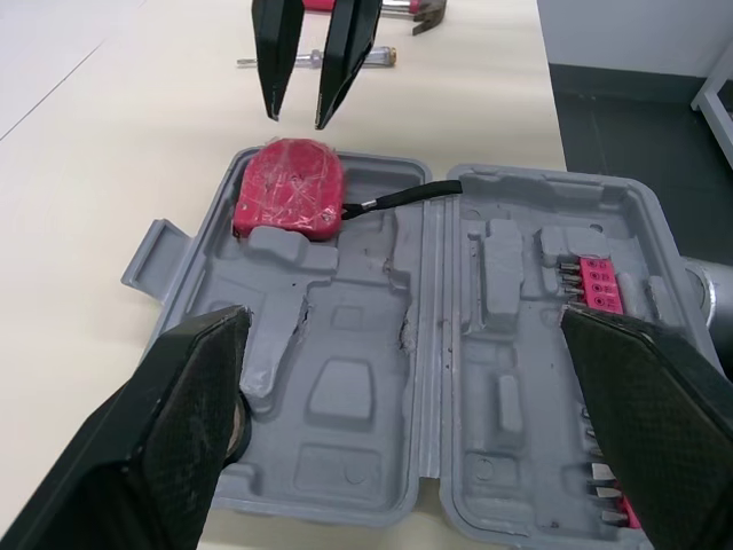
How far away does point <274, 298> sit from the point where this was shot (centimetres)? 22.3 centimetres
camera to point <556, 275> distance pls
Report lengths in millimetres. 233 millimetres
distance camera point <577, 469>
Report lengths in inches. 7.1 inches
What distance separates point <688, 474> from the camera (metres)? 0.063 metres
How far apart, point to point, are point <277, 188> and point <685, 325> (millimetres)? 216 millimetres
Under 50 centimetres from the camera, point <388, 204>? yes
